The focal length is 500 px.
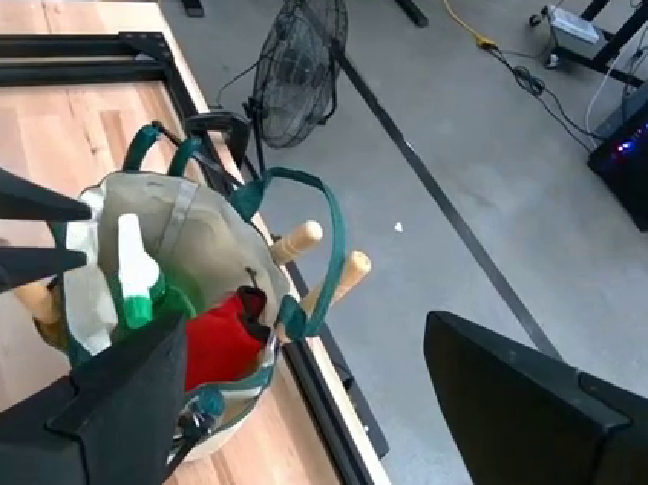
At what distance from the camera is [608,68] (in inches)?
123.22

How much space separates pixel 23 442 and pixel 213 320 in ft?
0.943

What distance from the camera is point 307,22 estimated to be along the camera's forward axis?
62.91 inches

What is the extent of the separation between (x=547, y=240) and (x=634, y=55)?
1849mm

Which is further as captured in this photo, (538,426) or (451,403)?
(451,403)

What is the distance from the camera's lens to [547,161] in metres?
2.558

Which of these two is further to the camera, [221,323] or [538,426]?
[221,323]

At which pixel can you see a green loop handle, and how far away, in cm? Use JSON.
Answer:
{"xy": [296, 198], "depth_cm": 180.9}

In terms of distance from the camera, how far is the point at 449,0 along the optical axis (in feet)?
10.891

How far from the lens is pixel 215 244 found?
1.246ft

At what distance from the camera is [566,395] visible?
0.071 meters

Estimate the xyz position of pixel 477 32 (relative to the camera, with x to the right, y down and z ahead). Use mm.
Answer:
(928, -1290, 3158)

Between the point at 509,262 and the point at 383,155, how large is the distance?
0.658 metres

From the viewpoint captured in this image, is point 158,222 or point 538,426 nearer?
point 538,426

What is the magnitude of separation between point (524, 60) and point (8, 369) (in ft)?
11.029

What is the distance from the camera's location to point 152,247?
0.398m

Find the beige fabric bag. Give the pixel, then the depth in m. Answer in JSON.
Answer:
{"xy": [184, 236], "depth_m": 0.391}

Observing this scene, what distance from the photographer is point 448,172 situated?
2.232 metres

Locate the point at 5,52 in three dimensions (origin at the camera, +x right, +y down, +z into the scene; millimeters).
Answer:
(-387, -232, 559)
